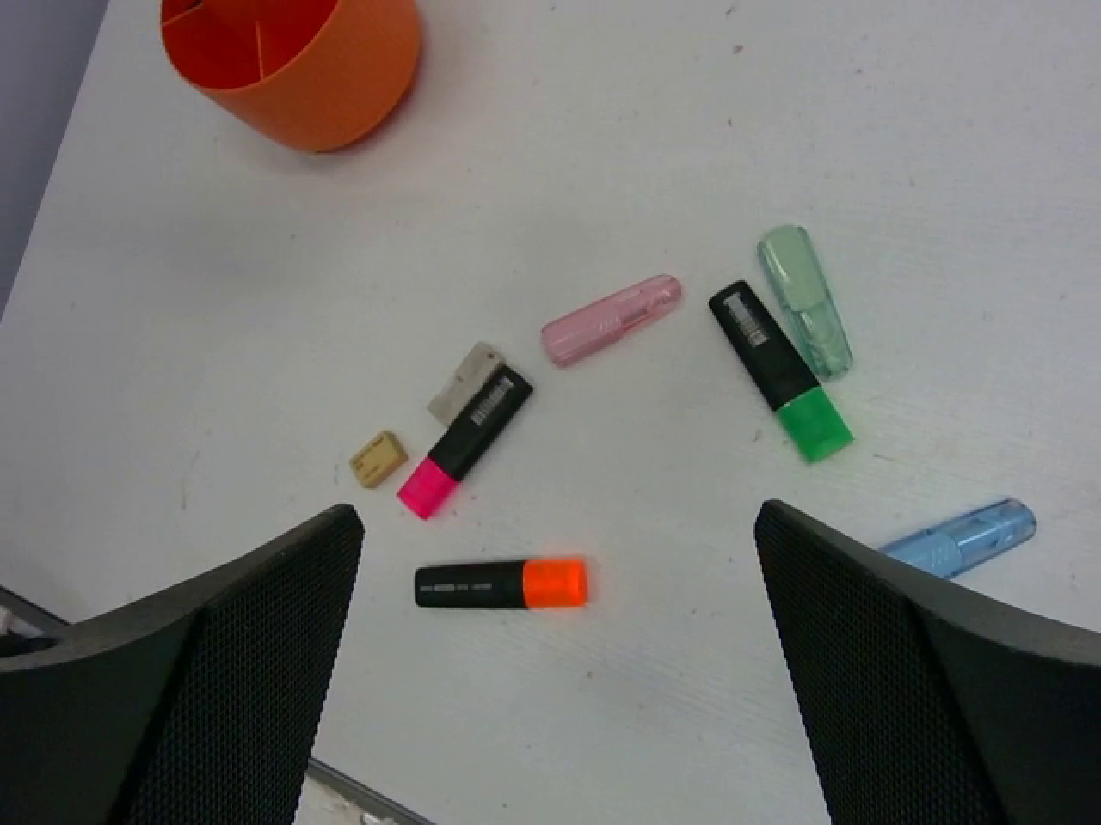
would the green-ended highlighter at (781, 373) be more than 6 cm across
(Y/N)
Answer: N
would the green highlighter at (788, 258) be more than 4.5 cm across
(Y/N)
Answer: N
